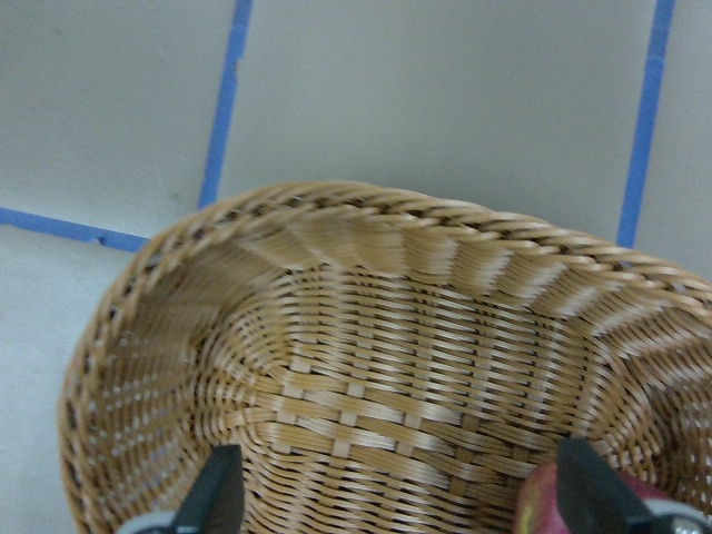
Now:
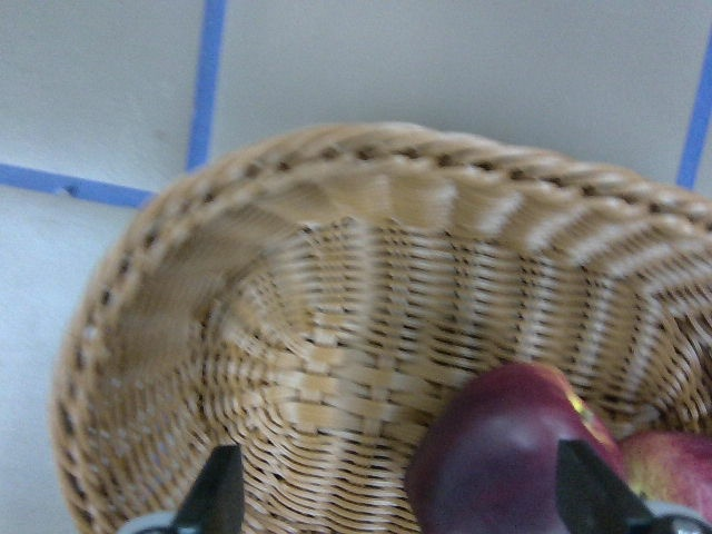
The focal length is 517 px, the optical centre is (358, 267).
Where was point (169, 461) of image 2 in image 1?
[159, 470]
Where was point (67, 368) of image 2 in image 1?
[76, 371]
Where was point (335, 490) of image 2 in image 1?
[306, 509]
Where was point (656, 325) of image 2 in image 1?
[604, 365]
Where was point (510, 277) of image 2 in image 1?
[465, 318]
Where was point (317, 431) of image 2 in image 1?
[291, 451]
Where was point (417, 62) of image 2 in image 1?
[386, 138]
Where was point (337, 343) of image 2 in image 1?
[312, 371]
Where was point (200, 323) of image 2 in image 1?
[196, 350]
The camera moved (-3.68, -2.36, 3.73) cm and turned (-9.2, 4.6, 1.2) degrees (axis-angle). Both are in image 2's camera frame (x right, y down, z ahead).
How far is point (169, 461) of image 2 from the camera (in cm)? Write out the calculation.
Same point in image 1: (159, 470)
Lens distortion: small
Corrected for the turn = (159, 470) rotated by (9.2, -4.6, -1.2) degrees = (124, 389)
Parallax in y = 389 - 461 = -72 px
Pixels from centre = 389 - 267 = 122 px
Depth = (focal length * move down - pixels from centre * move ahead) / parallax = (517 * (-2.36) - 122 * 3.73) / (-72) = (-1220.12 - 455.06) / (-72) = -1675.18 / (-72) = 23.3 cm
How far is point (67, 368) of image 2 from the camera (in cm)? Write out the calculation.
Same point in image 1: (76, 371)
Lens distortion: small
Corrected for the turn = (76, 371) rotated by (9.2, -4.6, -1.2) degrees = (28, 296)
Parallax in y = 296 - 368 = -72 px
Pixels from centre = 296 - 267 = 29 px
Depth = (focal length * move down - pixels from centre * move ahead) / parallax = (517 * (-2.36) - 29 * 3.73) / (-72) = (-1220.12 - 108.17) / (-72) = -1328.29 / (-72) = 18.4 cm
